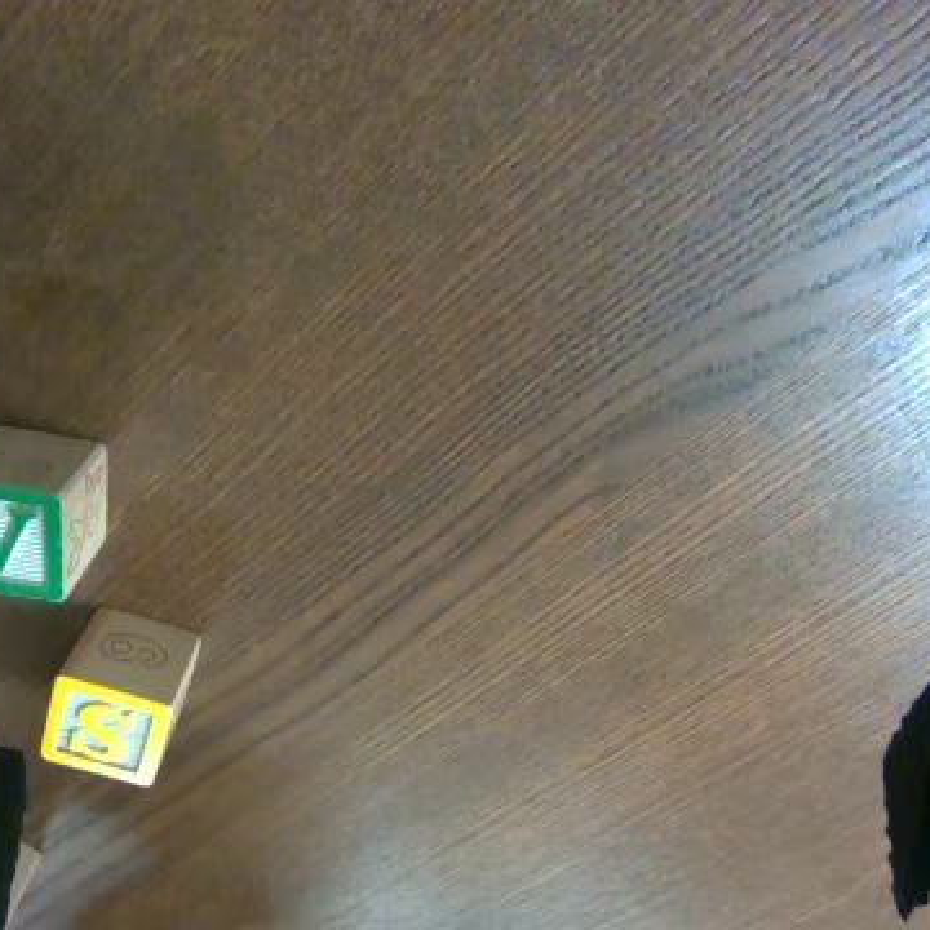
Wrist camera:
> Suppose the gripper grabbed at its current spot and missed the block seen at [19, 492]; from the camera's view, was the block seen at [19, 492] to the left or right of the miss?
left
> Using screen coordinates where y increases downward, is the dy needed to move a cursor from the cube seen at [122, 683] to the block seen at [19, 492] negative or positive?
negative
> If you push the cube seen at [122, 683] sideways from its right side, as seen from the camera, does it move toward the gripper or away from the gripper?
away from the gripper
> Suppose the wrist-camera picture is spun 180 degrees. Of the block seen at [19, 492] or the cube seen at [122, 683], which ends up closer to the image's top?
the cube
